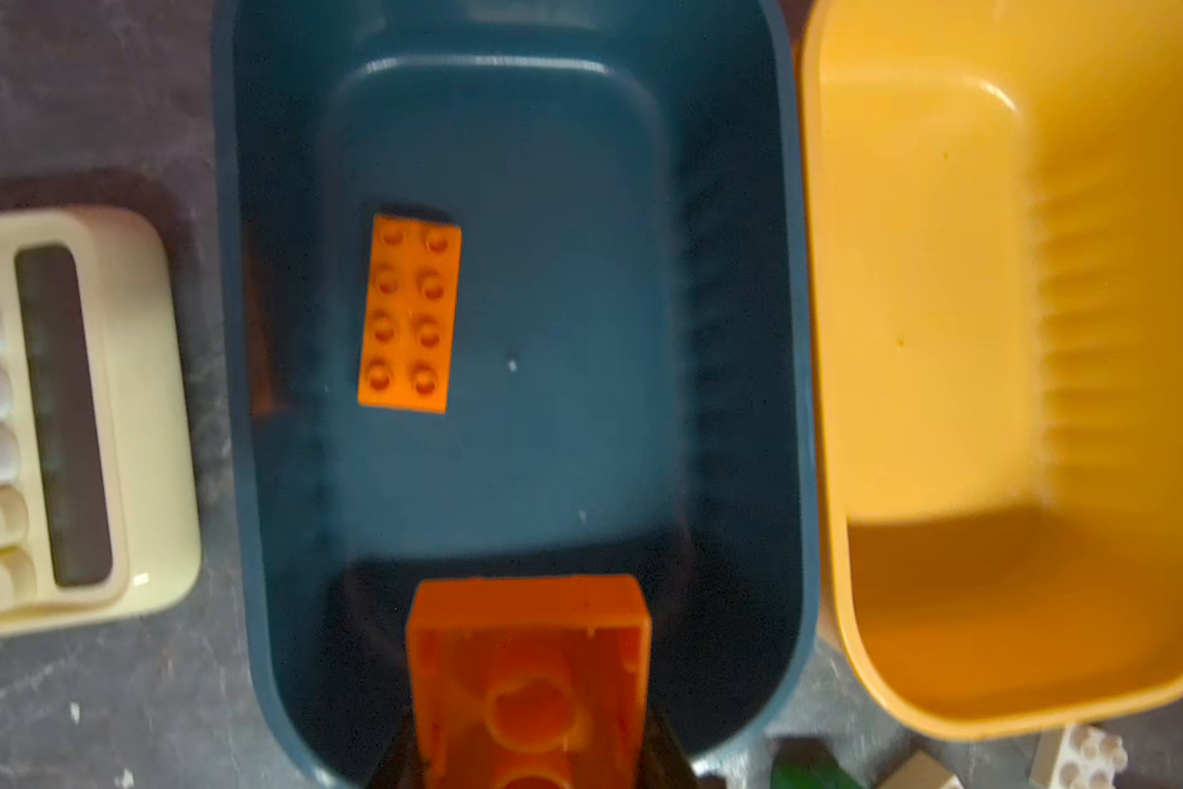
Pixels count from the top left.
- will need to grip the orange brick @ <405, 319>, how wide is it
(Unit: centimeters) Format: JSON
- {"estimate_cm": 3.2}
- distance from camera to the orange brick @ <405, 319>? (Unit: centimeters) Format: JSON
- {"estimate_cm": 20.8}
